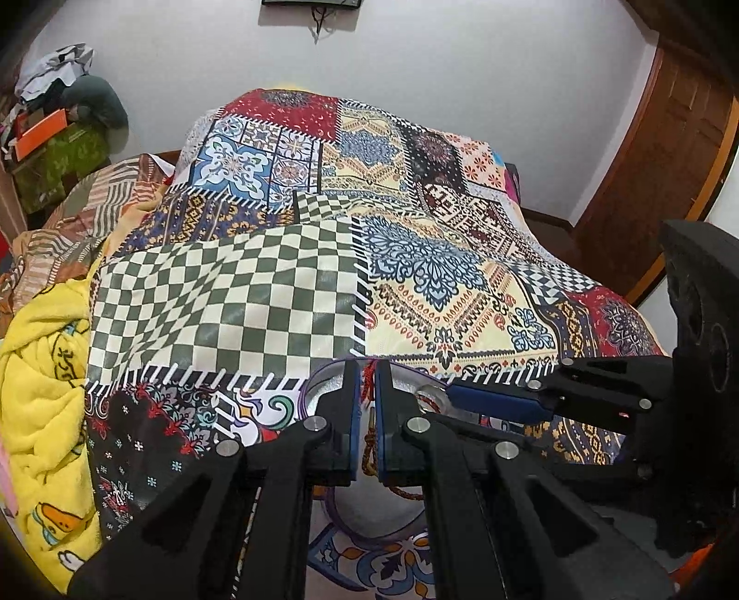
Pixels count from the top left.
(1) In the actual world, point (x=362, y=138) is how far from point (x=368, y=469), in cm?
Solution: 58.2cm
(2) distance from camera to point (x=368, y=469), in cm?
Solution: Somewhere near 12.3cm.
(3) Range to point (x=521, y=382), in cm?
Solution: 19.3cm or so.
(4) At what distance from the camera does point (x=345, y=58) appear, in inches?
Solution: Estimated at 35.8in.
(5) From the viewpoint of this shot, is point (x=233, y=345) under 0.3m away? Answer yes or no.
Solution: yes
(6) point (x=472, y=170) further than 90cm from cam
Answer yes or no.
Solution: no
